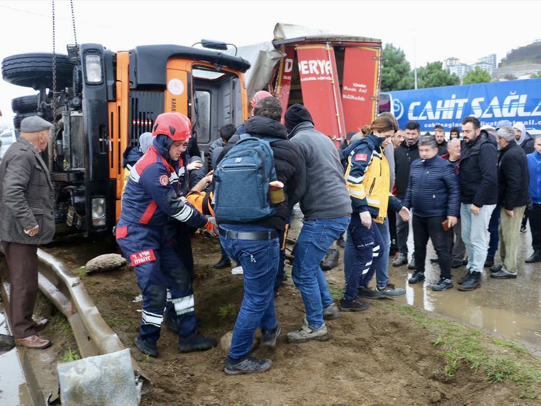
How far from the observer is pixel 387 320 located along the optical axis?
4158 millimetres

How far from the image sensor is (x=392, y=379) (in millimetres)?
3204

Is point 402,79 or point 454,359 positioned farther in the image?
point 402,79

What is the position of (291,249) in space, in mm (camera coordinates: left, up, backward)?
(-319, -692, -6861)

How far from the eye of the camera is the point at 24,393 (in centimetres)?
362

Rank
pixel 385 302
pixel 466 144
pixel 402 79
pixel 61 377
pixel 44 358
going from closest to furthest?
1. pixel 61 377
2. pixel 44 358
3. pixel 385 302
4. pixel 466 144
5. pixel 402 79

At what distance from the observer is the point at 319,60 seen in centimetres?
885

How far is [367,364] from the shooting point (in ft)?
11.1

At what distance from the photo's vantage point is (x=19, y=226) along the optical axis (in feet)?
12.9

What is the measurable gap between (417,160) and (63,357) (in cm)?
429

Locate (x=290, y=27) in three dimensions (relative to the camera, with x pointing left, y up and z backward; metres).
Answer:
(-0.40, 3.49, -9.16)

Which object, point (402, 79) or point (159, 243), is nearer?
point (159, 243)

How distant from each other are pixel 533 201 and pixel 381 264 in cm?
315

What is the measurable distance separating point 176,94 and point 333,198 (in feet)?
10.7

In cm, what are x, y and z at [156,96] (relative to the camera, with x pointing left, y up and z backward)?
(147, 139, -601)

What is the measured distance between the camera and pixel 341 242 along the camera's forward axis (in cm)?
752

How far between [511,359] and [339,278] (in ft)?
9.32

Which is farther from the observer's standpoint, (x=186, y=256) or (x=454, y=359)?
(x=186, y=256)

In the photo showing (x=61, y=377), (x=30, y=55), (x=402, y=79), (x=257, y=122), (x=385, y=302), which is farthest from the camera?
(x=402, y=79)

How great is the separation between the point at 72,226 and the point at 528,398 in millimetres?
6543

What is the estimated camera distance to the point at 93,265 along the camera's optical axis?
5.42 meters

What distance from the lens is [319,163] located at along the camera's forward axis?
3.68m

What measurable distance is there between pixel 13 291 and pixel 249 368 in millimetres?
2209
